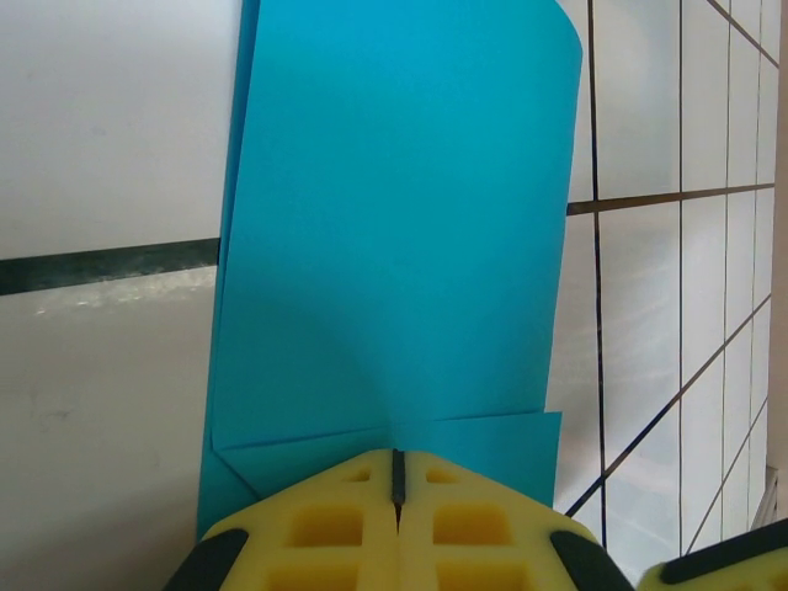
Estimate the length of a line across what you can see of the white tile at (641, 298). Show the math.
Physical span ≈ 9.5 cm
Endpoints: (639, 207), (644, 426)
Span in pixels = √((644 - 639)² + (426 - 207)²) = 219 px
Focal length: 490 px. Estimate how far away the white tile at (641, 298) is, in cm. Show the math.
Distance from the camera = focal length · physical span / span in pixels = 490 · 9.5 / 219 = 21.3 cm
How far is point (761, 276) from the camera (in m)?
0.41
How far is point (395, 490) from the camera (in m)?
0.07
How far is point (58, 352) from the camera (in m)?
0.06
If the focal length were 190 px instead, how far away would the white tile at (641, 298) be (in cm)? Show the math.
Distance from the camera = focal length · physical span / span in pixels = 190 · 9.5 / 219 = 8.2 cm
